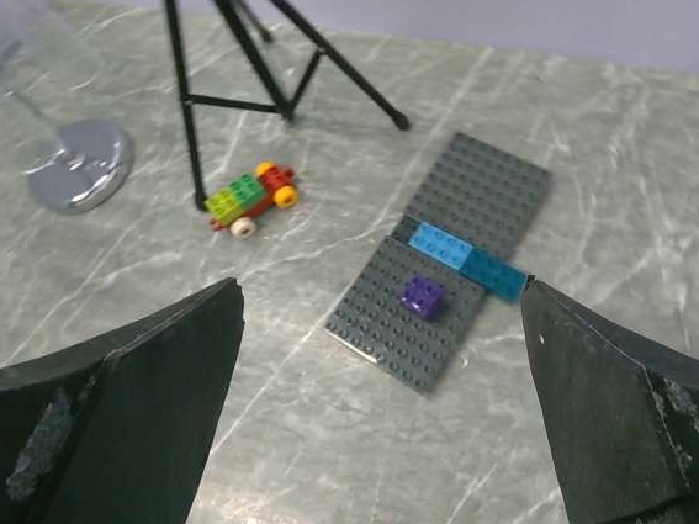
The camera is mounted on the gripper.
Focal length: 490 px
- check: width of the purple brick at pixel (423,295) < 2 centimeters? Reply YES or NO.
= NO
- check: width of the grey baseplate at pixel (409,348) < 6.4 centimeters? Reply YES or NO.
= NO
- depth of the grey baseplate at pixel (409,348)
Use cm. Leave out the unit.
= 49.9
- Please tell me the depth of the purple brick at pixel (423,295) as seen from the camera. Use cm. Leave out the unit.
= 47.9
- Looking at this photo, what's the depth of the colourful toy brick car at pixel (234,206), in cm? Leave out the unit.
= 56.8
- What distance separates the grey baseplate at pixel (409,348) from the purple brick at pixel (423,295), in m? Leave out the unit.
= 0.062
